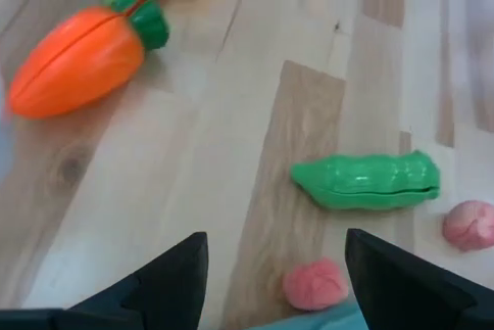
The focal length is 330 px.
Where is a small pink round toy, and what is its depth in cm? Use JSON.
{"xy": [316, 282], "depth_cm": 15.4}
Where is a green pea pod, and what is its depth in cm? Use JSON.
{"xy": [367, 181], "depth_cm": 17.7}
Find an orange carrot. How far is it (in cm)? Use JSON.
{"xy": [84, 63], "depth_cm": 15.8}
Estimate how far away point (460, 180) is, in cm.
22.3
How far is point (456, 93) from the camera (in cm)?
25.4
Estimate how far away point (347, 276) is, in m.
0.18
